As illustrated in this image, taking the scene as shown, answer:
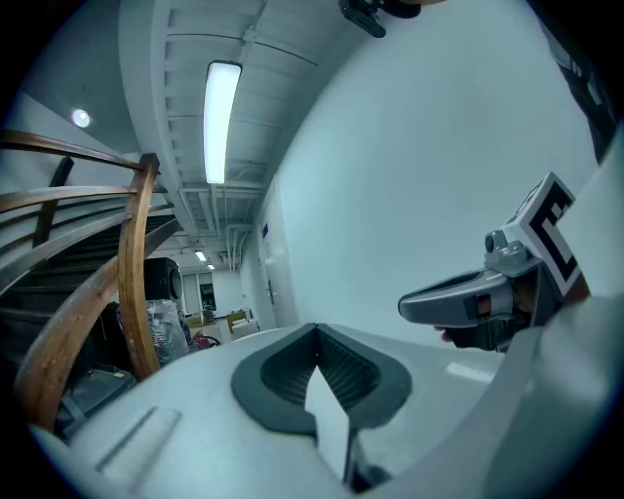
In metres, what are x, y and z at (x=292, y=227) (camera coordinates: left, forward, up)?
(0.153, 1.090, 0.169)

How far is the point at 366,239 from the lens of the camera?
556 millimetres

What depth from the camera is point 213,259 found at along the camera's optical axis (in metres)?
3.039

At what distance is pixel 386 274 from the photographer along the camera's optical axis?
1.604ft

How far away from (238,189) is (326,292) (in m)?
1.633

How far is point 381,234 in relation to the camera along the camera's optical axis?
495 mm

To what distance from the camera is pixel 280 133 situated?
120.5 cm

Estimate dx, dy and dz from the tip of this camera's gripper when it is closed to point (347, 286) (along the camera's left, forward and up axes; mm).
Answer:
(-150, 552, -113)

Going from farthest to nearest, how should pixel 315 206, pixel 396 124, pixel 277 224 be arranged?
pixel 277 224, pixel 315 206, pixel 396 124

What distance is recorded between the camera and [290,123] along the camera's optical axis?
3.348 ft

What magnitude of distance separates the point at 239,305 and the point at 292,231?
3.555 m

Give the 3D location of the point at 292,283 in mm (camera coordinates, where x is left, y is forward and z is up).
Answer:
(162, 1153, -264)

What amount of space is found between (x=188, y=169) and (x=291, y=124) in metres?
1.277

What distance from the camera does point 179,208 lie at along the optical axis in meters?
1.546

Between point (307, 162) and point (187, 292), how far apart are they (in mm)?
4358

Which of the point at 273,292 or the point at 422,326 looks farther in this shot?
the point at 273,292

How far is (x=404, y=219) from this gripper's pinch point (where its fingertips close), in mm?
441

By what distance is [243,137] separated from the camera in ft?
3.847

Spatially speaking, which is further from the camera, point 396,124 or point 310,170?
point 310,170

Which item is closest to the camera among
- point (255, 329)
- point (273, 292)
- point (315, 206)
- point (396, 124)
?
point (396, 124)

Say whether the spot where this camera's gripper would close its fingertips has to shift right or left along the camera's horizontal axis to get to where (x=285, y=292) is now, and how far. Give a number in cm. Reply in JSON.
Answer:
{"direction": "left", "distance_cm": 27.7}

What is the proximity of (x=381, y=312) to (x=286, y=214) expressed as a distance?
0.984 m

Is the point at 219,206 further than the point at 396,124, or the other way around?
the point at 219,206

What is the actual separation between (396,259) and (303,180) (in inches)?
29.47

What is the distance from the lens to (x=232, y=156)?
1350 mm

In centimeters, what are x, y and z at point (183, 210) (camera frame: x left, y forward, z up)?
(177.9, 161.1, 55.2)

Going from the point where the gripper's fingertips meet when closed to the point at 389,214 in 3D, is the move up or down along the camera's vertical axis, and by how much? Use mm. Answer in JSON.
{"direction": "up", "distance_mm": 172}
